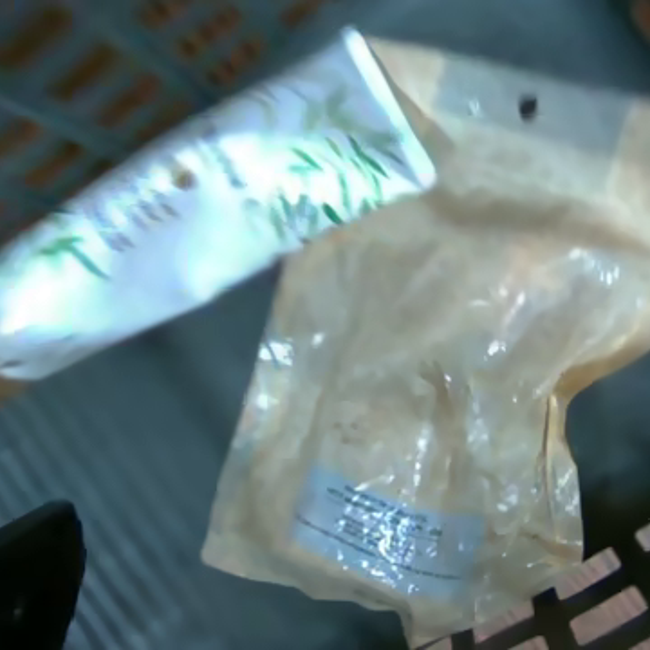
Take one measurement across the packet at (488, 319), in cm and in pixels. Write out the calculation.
True size ≈ 20.4 cm
Edges: (379, 607), (577, 89)
Size in the image = √((577 − 379)² + (607 − 89)²) = 555 px
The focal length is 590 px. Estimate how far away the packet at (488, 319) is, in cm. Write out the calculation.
Distance = focal length × true size / size in the image = 590 × 20.4 / 555 = 21.7 cm
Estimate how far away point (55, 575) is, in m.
0.09
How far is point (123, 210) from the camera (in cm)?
21.3
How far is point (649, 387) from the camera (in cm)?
23.3
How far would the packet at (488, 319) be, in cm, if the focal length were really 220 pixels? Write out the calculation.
Distance = focal length × true size / size in the image = 220 × 20.4 / 555 = 8.1 cm
